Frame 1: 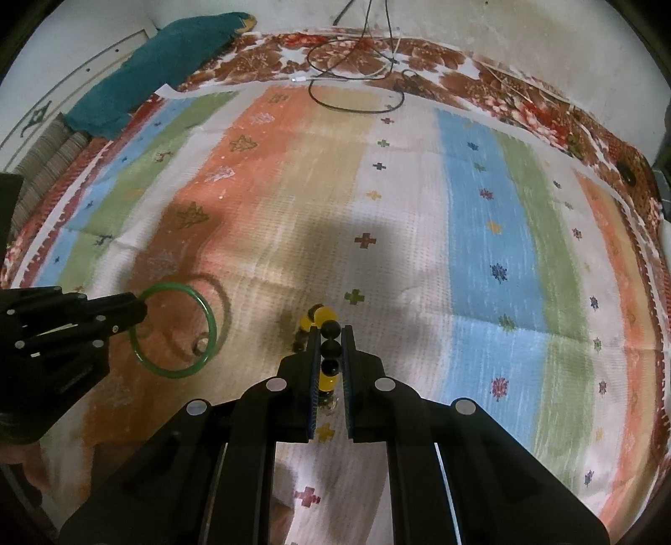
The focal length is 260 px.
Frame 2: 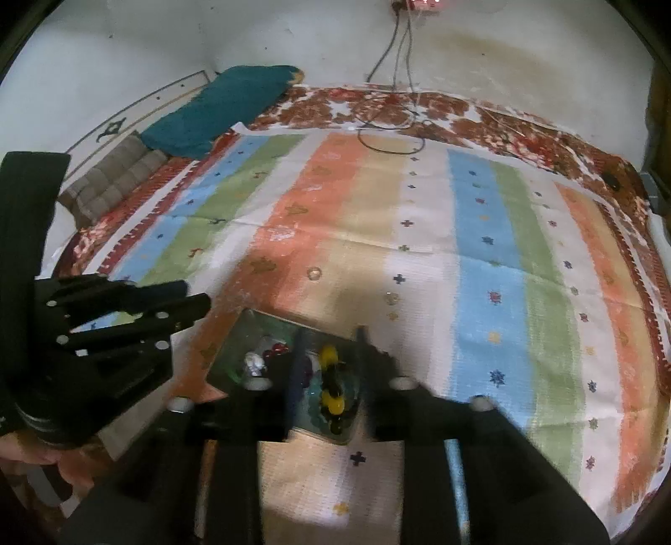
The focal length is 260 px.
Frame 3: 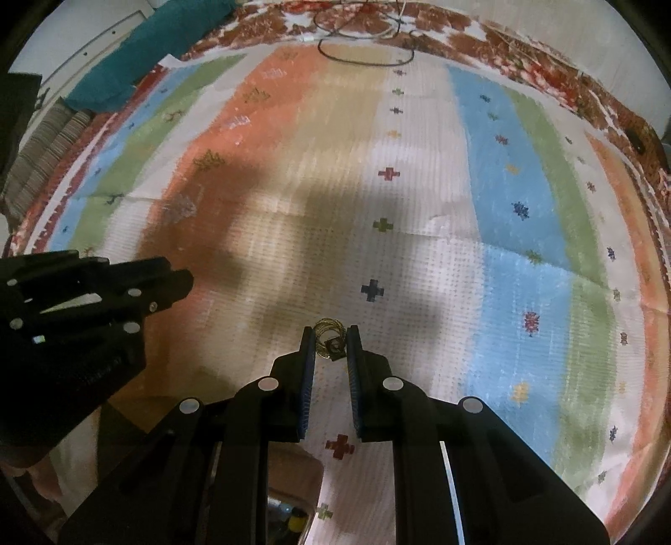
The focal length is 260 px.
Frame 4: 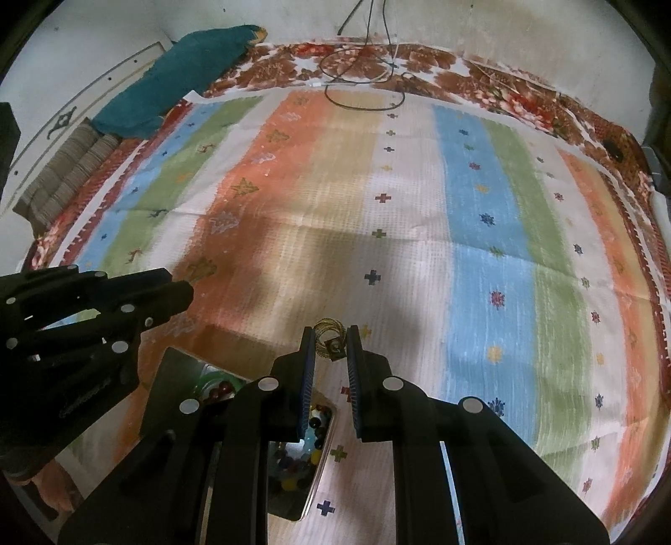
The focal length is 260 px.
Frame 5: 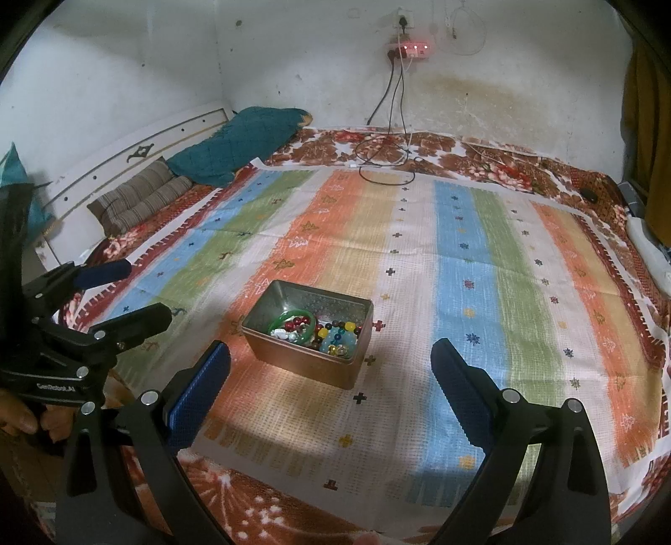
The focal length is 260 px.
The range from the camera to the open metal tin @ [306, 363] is 28 centimetres.
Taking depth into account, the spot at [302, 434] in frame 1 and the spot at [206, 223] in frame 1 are 24 centimetres apart.
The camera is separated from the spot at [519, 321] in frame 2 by 28 centimetres.
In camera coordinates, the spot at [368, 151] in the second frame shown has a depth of 56 centimetres.
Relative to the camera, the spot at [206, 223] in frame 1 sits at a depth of 25 centimetres.
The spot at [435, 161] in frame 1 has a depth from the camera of 30 centimetres.
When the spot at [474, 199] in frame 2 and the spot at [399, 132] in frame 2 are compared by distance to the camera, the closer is the spot at [474, 199] in frame 2.
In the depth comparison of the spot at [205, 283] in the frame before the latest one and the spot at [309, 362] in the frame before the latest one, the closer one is the spot at [309, 362] in the frame before the latest one.
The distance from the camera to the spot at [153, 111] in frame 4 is 48 centimetres.
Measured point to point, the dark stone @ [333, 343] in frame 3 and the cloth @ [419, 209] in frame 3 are 14 centimetres apart.
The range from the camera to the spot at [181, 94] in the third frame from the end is 32 centimetres.
